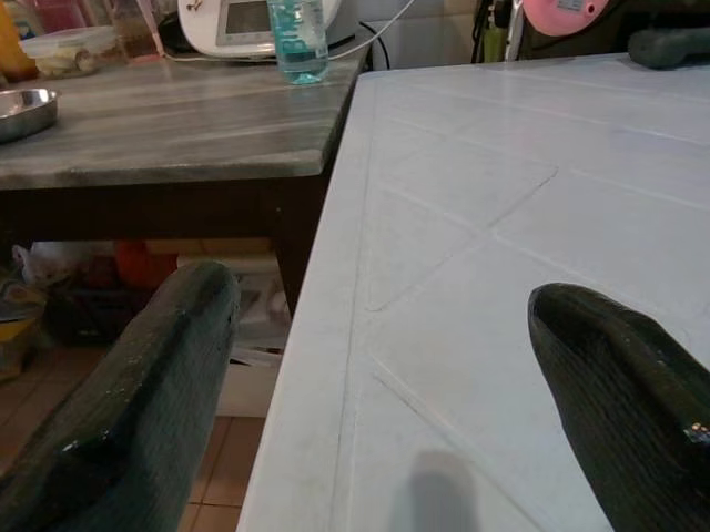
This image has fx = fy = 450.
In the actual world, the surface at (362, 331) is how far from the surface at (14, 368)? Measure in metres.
1.183 m.

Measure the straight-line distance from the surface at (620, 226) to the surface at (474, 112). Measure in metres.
0.235 m.

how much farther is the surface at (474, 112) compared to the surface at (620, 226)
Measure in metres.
0.194 m.

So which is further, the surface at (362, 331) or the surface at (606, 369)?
The surface at (362, 331).

